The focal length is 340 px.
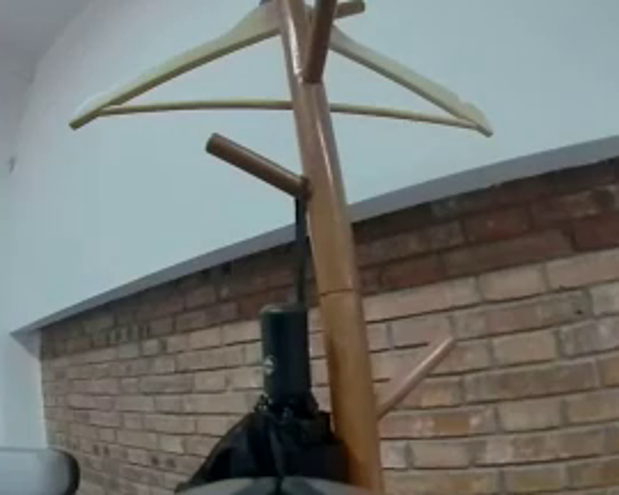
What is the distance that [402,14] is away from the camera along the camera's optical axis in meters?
0.655

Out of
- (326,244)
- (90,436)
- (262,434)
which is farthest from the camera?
(90,436)

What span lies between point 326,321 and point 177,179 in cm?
73.1

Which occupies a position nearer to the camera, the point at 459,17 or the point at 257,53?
the point at 459,17

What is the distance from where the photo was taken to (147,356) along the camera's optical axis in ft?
3.147

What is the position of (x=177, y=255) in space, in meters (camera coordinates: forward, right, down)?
(0.787, -0.312, 0.013)

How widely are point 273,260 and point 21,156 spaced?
5.759 feet

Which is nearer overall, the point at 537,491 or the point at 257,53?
the point at 537,491

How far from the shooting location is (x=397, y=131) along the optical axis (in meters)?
0.596

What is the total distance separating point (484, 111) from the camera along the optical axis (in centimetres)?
53.7

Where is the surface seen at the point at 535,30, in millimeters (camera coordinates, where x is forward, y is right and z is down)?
(525, 395, -389)

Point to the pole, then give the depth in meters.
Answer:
(324,228), 0.261 meters

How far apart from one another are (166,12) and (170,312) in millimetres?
1063

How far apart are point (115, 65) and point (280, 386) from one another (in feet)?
4.810

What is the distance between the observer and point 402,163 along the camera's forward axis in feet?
1.893

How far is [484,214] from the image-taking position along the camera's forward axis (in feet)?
2.058

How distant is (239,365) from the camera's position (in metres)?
0.798

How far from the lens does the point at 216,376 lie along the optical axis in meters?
0.822

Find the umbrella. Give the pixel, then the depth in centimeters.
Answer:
[271,413], 20.3 centimeters
